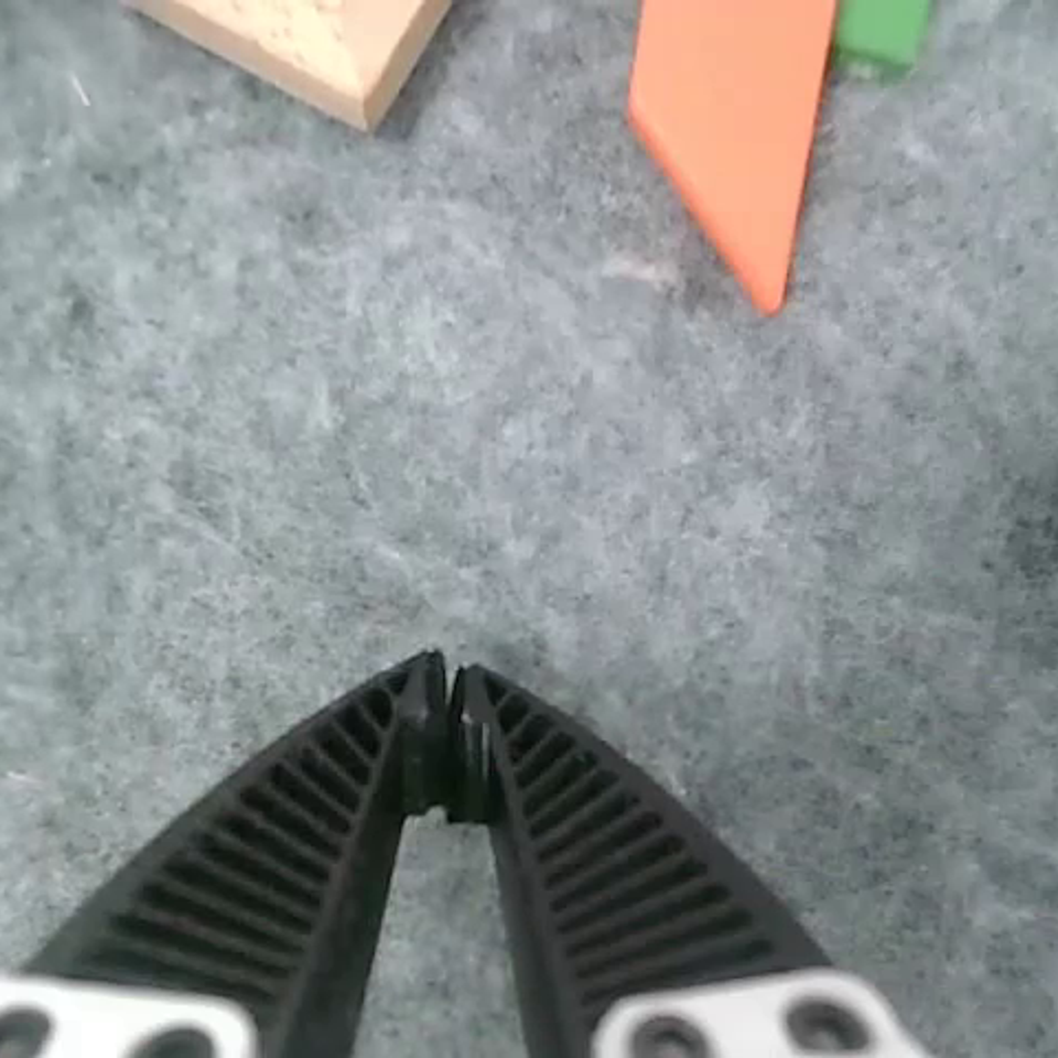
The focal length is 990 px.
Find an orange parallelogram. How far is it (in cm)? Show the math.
Pixel: (737, 113)
Edge pixels: (633, 129), (807, 158)
Span in pixels = √((807 - 633)² + (158 - 129)²) = 176 px
Real span ≈ 2.8 cm
Distance = focal length · real span / span in pixels = 990 · 2.8 / 176 = 15.8 cm
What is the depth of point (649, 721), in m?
0.16
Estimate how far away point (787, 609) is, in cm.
16.0
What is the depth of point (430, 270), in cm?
16.1
